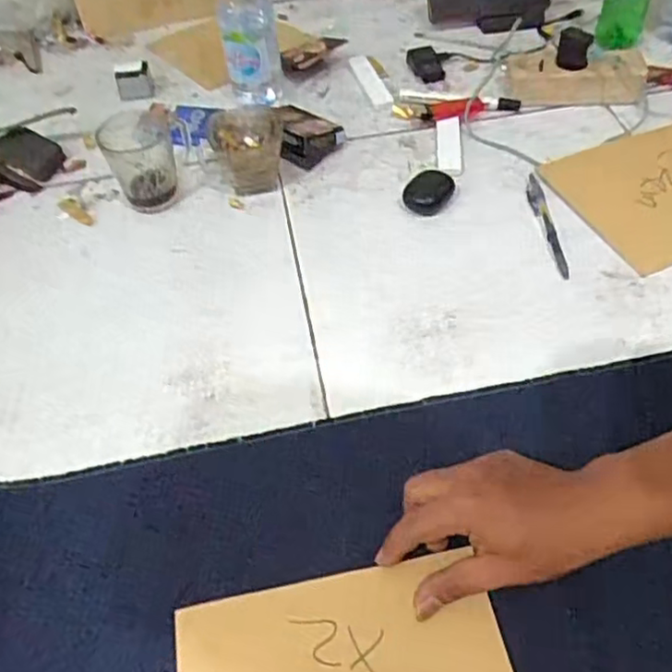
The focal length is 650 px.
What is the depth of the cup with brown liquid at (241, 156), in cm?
70.3
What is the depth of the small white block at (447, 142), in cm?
73.2
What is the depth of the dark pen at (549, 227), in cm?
64.6
